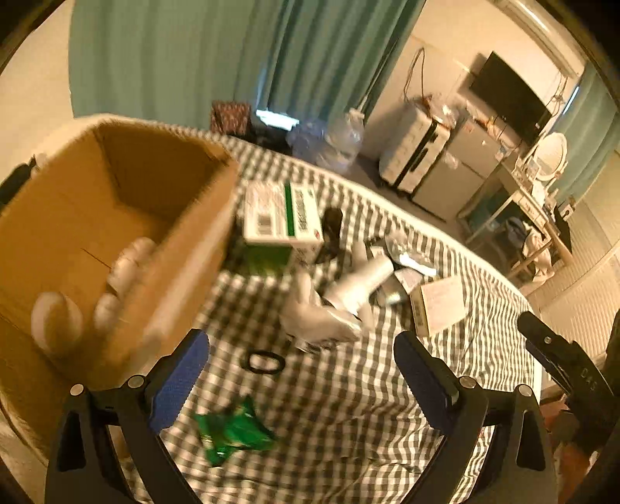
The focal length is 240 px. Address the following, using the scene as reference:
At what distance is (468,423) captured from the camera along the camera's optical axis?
0.045 m

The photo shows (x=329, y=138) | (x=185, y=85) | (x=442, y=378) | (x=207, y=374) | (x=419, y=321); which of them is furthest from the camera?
(x=329, y=138)

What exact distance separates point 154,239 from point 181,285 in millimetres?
152

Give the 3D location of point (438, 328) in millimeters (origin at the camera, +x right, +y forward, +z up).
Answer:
(192, 284, -89)

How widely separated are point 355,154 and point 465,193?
2.769ft

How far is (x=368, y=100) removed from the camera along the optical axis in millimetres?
1431

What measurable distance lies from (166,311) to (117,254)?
178mm

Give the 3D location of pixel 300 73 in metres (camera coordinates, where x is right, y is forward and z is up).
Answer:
(-0.006, 1.397, 1.476)

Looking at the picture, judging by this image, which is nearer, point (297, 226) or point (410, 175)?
point (297, 226)

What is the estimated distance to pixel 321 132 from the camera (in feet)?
4.441

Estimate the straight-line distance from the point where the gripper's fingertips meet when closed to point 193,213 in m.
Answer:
0.101

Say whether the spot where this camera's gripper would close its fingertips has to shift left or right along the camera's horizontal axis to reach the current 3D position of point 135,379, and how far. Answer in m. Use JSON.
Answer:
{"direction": "left", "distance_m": 0.059}

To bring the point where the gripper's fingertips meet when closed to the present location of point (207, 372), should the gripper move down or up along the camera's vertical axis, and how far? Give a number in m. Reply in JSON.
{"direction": "down", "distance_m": 0.076}

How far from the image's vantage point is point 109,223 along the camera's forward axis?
0.258 meters

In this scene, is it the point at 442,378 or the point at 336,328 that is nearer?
the point at 442,378

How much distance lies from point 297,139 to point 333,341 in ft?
4.817

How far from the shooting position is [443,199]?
145.3cm

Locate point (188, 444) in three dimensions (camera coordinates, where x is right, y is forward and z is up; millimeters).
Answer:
(-111, 165, -178)

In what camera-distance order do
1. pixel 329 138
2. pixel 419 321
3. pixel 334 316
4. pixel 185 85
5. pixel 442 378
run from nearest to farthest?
pixel 442 378 < pixel 334 316 < pixel 419 321 < pixel 185 85 < pixel 329 138

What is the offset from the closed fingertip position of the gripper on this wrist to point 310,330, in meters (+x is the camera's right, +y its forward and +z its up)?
(0.008, 0.044, -0.014)

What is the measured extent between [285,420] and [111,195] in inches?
14.75

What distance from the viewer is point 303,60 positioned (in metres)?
1.307

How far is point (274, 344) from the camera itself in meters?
0.248

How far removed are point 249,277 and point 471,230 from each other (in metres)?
1.974

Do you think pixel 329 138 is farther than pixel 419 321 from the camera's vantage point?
Yes

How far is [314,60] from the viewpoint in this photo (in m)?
1.290

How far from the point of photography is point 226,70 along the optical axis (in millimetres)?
1038
